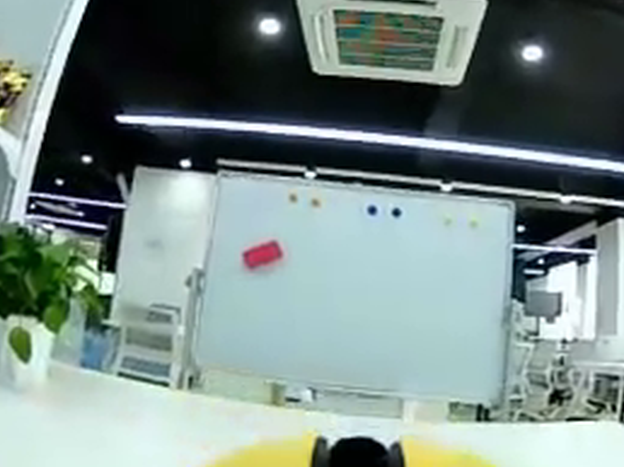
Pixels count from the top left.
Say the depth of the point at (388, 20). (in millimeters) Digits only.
2433

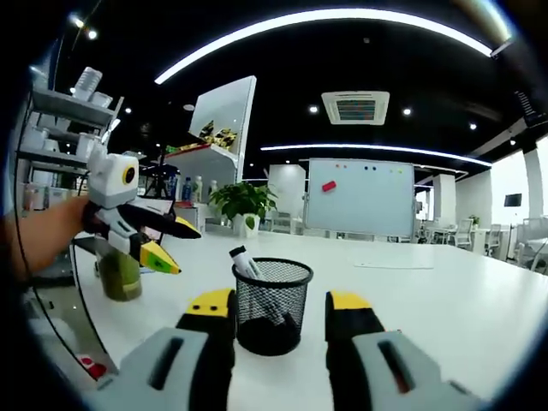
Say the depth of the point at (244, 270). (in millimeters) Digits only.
177

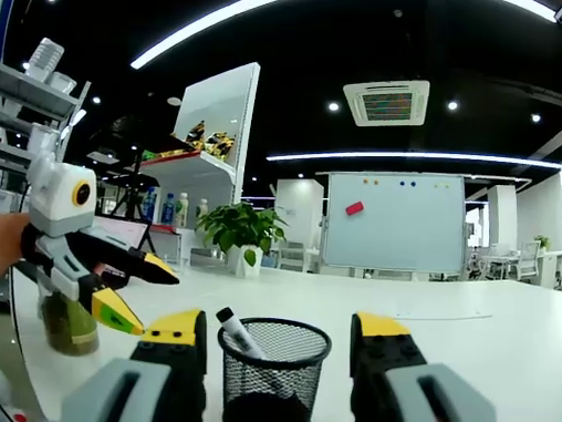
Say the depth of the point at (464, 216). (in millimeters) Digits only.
1072

